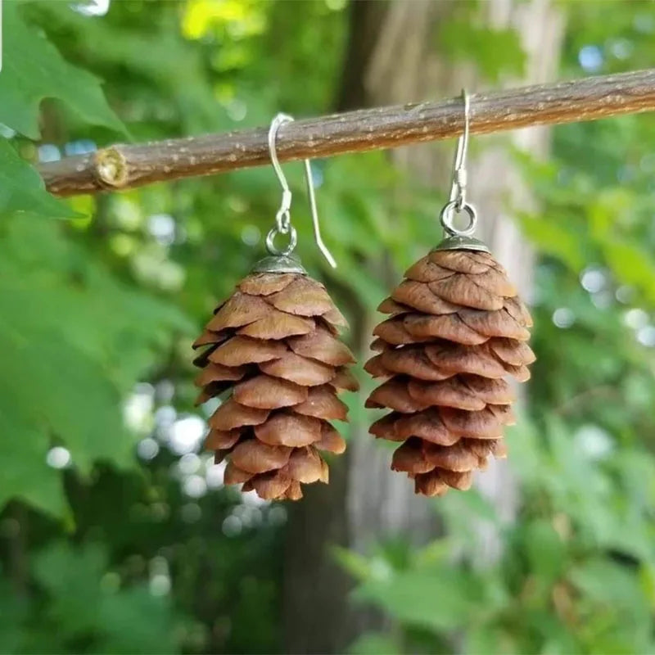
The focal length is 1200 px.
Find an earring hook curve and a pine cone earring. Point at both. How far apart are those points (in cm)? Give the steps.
Earring hook curve: pixel (287, 198), depth ~ 14.0 cm
Pine cone earring: pixel (449, 357), depth ~ 12.8 cm
Offset across the image ~ 2.5 cm
Depth offset = 14.0 - 12.8 = 1.2 cm
Distance = sqrt(offset across the image**2 + depth offset**2) = sqrt(2.5**2 + 1.2**2) = 2.8 cm
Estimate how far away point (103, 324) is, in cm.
20.7
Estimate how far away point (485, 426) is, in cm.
12.9
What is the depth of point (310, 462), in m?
0.131
